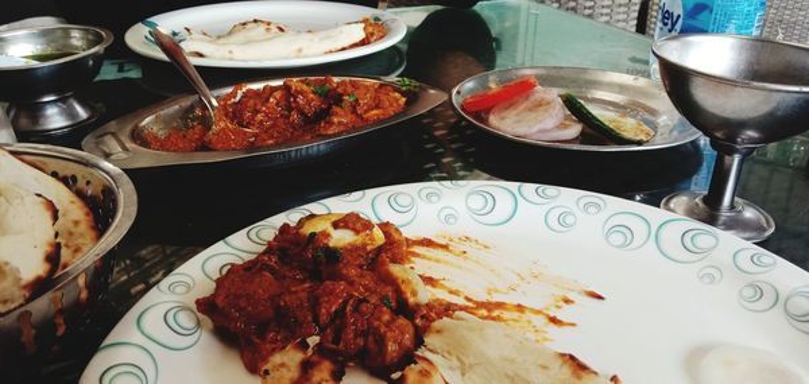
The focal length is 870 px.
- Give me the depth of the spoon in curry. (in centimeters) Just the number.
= 62.2
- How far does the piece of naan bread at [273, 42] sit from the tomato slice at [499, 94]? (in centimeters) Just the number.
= 22.6
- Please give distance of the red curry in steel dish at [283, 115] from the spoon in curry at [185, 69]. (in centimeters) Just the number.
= 7.9
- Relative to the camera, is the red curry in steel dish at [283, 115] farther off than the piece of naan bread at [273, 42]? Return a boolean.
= false
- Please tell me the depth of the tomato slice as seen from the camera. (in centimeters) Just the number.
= 63.0
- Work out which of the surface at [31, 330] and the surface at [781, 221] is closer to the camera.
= surface at [31, 330]
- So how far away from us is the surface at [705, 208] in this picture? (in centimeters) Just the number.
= 52.7
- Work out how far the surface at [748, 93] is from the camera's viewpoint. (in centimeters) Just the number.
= 47.0
